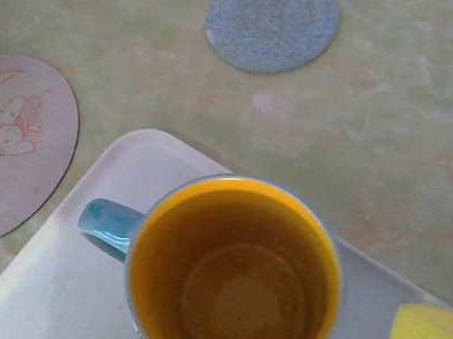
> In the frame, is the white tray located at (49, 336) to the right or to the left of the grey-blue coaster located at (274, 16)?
left
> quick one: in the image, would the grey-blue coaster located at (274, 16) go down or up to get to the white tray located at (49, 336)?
down
